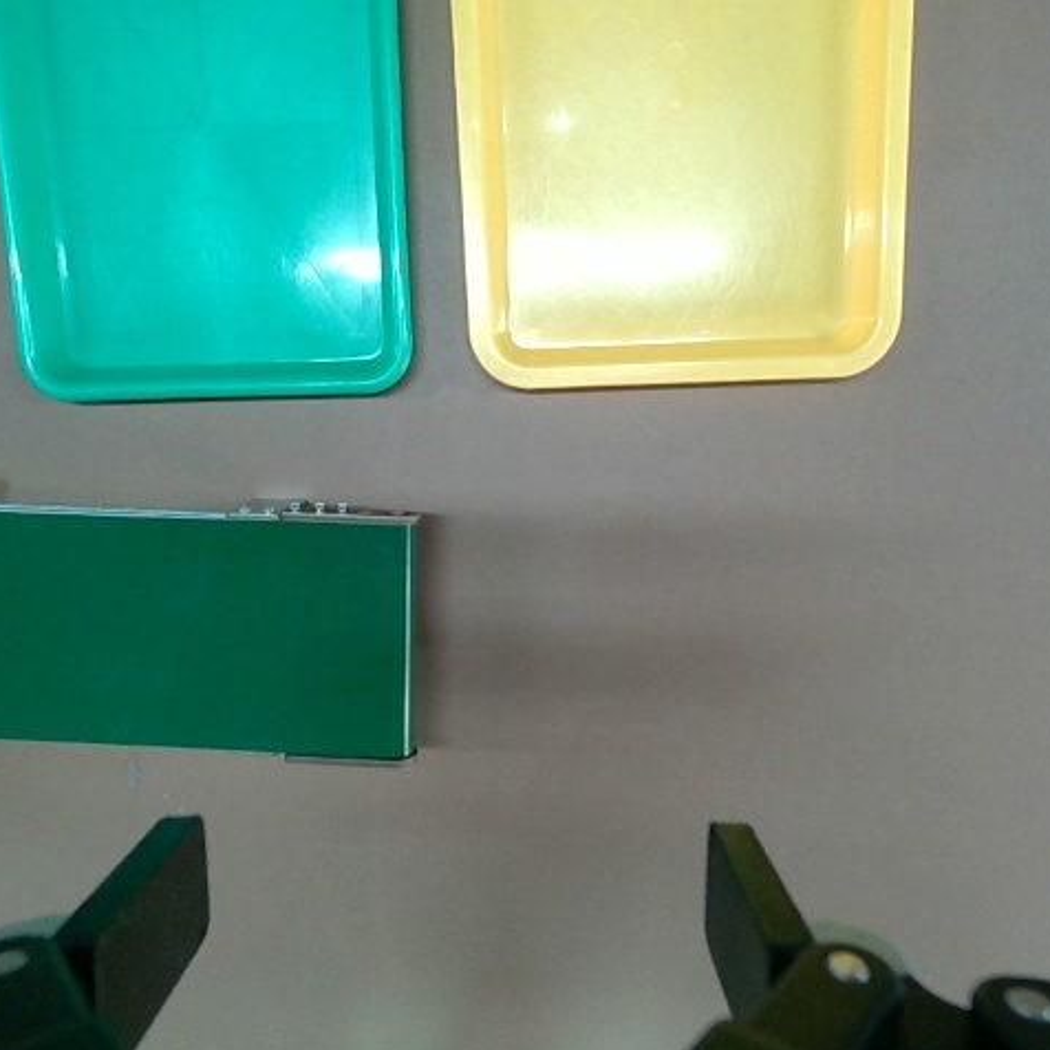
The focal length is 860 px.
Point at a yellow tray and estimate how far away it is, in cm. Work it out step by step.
Location: (684, 166)
Edge pixels: (464, 194), (903, 194)
Size in pixels = 903 − 464 = 439 px
Actual size ≈ 26.4 cm
Depth = focal length × actual size / size in pixels = 860 × 26.4 / 439 = 51.7 cm
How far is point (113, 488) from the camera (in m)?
0.580
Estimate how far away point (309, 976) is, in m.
0.642
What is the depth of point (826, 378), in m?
0.548
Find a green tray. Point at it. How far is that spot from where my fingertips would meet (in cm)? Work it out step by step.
Where the fingertips would meet: at (465, 843), depth ≈ 16.4 cm
Green tray: at (199, 153), depth ≈ 53.9 cm
Forward = object depth − fingertip depth = 53.9 − 16.4 = 37.5 cm
Right of the fingertips ≈ -19.4 cm
Down from the fingertips ≈ -30.1 cm
Total distance = √(forward² + right² + down²) = √(37.5² + (-19.4)² + (-30.1)²) = 51.9 cm
